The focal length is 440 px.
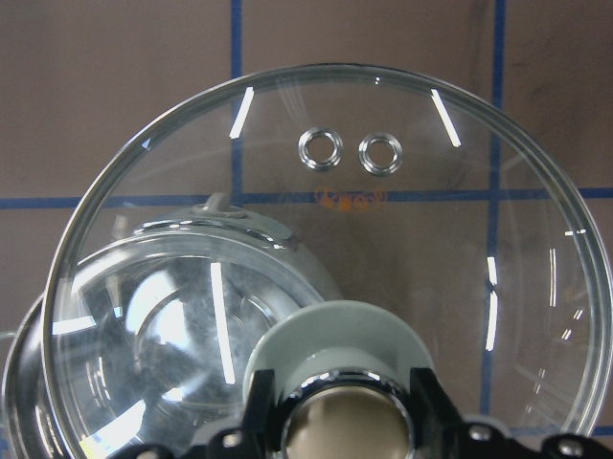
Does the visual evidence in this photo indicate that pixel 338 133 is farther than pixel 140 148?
Yes

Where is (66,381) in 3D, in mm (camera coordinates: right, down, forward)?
(-104, 65, 186)

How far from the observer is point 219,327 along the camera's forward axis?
0.792 ft

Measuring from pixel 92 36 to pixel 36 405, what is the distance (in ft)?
1.015

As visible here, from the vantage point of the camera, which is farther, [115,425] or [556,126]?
[556,126]

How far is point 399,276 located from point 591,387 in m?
0.218

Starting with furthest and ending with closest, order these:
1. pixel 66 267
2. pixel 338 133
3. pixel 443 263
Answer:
pixel 443 263 → pixel 338 133 → pixel 66 267

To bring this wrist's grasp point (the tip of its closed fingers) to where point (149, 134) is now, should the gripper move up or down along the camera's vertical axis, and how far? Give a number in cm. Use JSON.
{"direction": "up", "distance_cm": 10.0}

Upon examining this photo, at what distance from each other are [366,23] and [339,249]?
0.205 metres

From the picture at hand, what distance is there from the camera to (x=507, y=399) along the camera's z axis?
432 mm

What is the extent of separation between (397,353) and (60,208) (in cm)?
37.0

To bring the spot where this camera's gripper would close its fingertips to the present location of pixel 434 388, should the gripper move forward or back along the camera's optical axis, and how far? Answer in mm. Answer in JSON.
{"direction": "back", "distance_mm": 22}

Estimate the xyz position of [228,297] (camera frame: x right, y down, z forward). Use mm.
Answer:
(-45, 38, 237)

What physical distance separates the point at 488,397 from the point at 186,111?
0.388 meters

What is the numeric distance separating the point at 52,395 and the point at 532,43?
0.445 m

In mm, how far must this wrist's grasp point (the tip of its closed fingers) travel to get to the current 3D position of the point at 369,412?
28

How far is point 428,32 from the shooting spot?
0.399 metres

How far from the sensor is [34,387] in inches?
10.52

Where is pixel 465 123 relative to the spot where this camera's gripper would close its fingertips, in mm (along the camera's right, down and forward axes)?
(47, -99, 8)

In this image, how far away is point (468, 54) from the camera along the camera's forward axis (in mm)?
401

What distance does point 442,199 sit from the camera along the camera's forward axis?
371 millimetres

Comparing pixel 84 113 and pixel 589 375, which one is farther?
pixel 84 113

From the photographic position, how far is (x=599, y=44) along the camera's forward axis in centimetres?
40.1

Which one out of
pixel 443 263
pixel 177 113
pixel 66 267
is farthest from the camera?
pixel 443 263

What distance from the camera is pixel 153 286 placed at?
225mm

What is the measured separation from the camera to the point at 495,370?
0.422 m

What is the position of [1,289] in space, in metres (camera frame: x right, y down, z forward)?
(-0.293, 0.059, 0.415)
